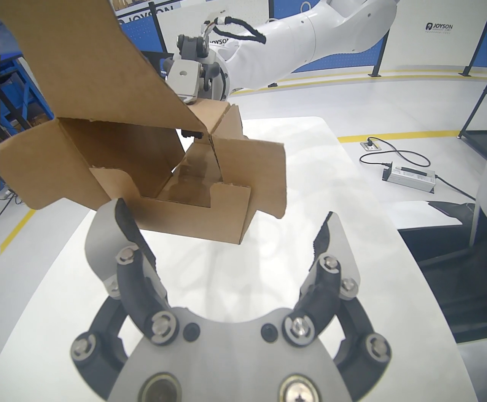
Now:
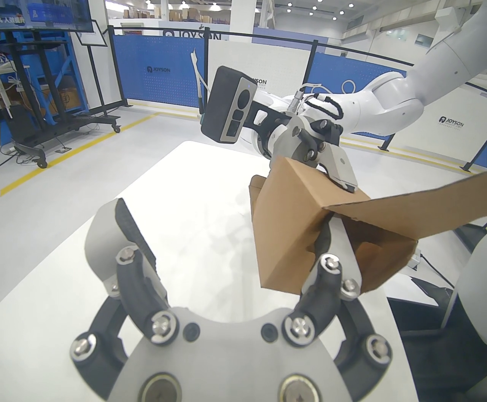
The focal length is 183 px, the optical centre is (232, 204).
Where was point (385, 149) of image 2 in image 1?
[377, 75]
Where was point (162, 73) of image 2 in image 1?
hidden
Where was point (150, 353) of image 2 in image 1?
on the gripper
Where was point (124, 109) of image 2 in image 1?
hidden
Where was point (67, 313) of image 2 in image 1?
[68, 332]
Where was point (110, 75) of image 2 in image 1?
hidden
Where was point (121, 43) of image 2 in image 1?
hidden
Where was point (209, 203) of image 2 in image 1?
hidden
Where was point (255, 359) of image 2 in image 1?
on the gripper
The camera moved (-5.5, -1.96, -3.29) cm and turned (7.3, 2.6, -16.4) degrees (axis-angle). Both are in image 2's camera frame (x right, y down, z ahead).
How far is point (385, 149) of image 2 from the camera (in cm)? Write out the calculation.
In image 1: (377, 75)
Lens distortion: too large to triangulate
Depth by eye ≈ 272.6 cm
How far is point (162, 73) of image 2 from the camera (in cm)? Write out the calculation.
In image 1: hidden, so can't triangulate
Depth by eye ≈ 275.6 cm
